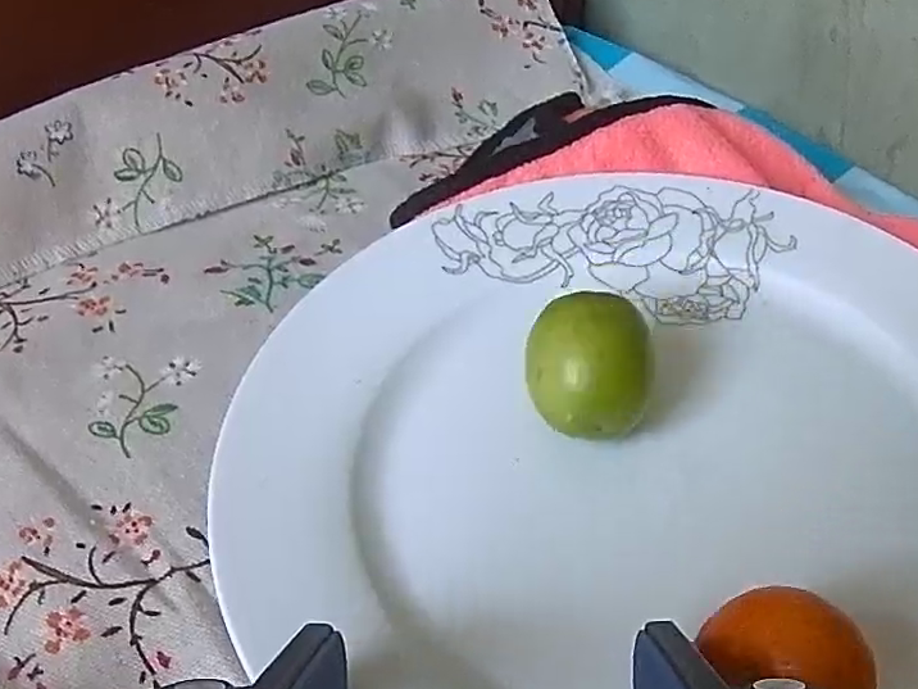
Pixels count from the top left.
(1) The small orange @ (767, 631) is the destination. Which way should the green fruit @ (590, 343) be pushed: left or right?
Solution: right
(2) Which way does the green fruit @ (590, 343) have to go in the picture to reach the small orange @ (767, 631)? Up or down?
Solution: down
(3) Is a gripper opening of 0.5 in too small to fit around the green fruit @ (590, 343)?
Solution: yes
